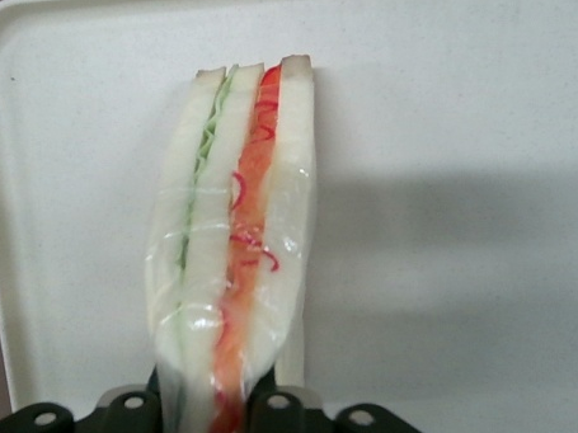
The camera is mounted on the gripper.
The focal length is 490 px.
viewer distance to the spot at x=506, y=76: 20.0 centimeters.
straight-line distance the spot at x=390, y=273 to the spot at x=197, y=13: 13.9 centimeters.
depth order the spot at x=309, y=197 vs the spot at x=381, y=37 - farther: The spot at x=381, y=37.
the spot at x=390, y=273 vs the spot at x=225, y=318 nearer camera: The spot at x=225, y=318.
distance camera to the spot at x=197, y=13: 20.2 centimeters.
